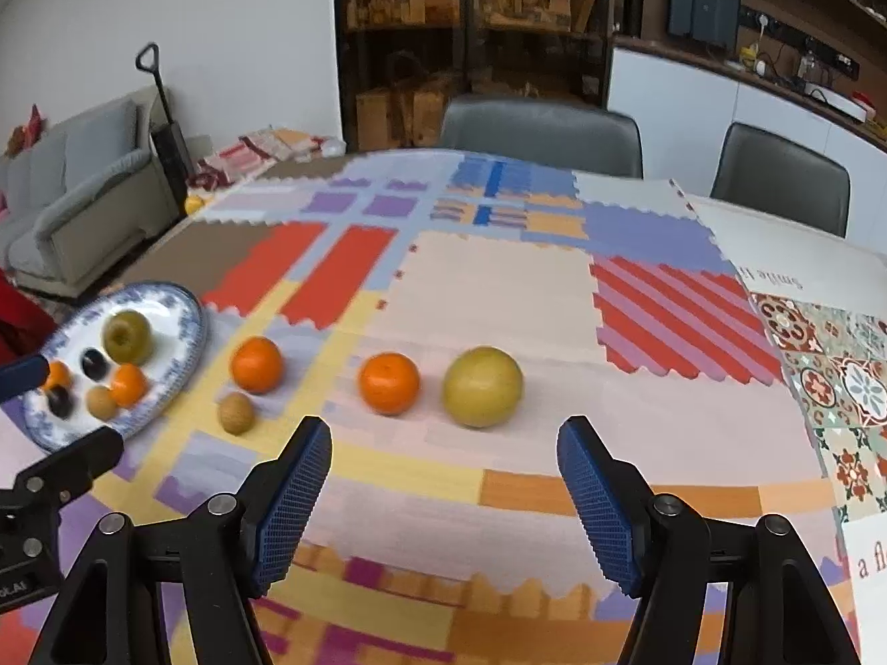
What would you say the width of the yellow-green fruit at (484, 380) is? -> 4.8 cm
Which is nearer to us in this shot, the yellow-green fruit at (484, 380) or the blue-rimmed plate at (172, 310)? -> the yellow-green fruit
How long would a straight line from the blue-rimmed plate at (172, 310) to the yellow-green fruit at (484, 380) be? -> 30.5 cm
